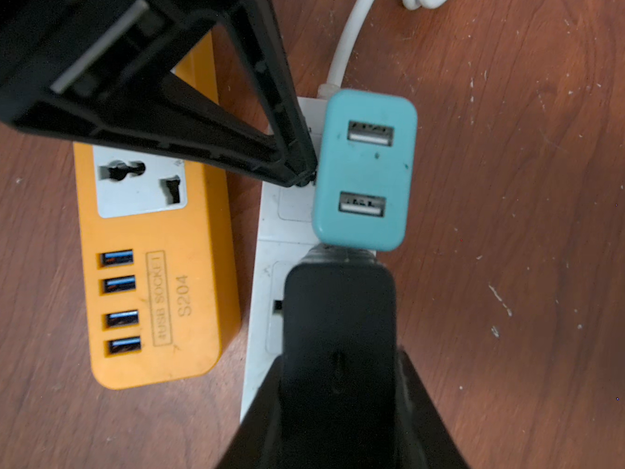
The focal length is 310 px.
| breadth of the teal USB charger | 2.5 cm |
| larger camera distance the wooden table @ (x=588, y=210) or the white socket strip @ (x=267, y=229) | the wooden table |
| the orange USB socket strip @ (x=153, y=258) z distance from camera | 12.1 cm |
